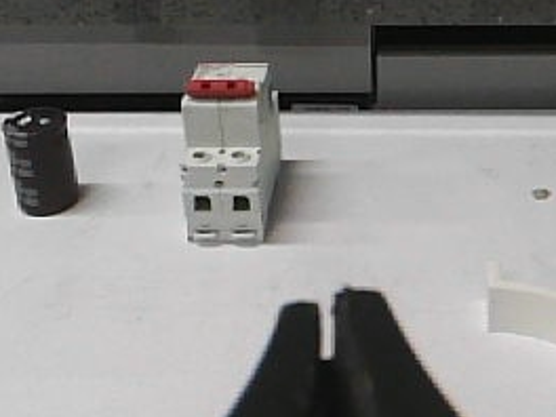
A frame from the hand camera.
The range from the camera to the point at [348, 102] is 59.9 centimetres.
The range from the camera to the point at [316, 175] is 53.1 centimetres.
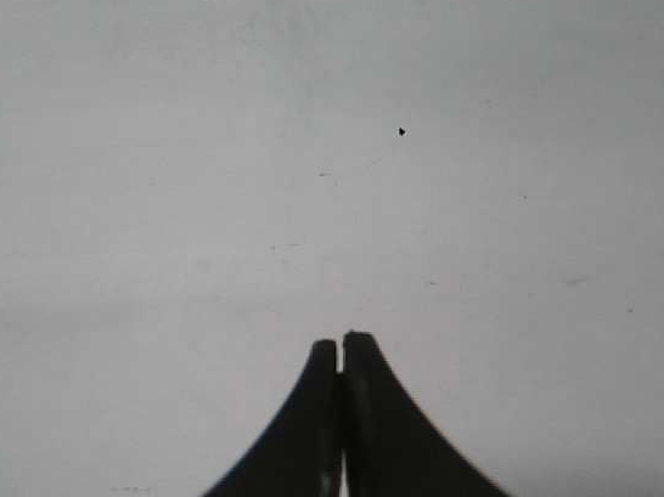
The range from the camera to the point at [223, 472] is 32.1 centimetres.
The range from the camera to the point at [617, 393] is 32.5 centimetres.
